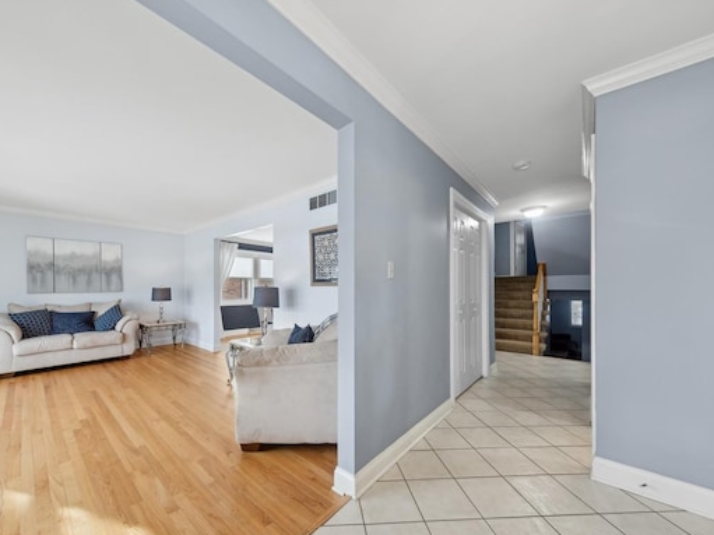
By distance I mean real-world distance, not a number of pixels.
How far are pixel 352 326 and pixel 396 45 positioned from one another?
1474 millimetres

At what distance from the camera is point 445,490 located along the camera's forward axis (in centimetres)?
175

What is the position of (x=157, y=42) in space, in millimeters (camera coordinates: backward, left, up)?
(-1483, 1014, 1121)

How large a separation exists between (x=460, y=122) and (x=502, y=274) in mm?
6137

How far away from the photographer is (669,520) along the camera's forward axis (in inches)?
64.3

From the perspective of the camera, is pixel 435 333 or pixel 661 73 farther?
pixel 435 333

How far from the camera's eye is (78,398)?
2.87 m

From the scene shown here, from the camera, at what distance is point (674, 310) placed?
1805 millimetres

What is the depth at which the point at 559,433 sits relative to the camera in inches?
99.5

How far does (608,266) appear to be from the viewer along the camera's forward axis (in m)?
1.97

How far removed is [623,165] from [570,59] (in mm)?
673

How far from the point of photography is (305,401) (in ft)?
6.88

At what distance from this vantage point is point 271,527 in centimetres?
141

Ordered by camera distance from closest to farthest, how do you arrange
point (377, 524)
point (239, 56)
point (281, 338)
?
point (239, 56), point (377, 524), point (281, 338)

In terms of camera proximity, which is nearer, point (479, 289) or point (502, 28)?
point (502, 28)

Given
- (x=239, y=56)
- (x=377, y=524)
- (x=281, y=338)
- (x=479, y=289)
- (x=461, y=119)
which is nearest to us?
(x=239, y=56)

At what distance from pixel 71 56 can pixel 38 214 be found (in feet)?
14.7

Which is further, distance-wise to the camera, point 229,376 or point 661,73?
point 229,376

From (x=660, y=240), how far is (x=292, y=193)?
3.42 meters

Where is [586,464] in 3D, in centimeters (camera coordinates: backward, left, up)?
(-209, -146, -129)

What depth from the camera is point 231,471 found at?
72.1 inches

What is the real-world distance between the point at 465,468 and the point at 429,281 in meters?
1.30

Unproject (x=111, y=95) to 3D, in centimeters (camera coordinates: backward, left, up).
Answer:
(-185, 159, 109)
